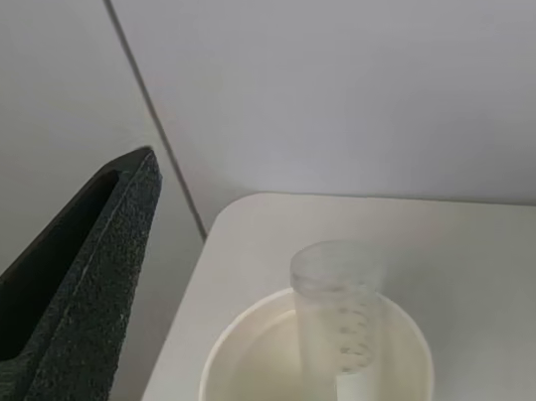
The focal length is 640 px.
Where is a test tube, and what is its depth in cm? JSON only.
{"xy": [338, 267], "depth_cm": 38.0}
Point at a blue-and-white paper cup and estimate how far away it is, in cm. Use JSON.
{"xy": [250, 386], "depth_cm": 23.8}
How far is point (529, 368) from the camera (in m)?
0.32
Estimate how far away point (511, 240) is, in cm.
37.1
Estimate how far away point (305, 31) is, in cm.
31.8
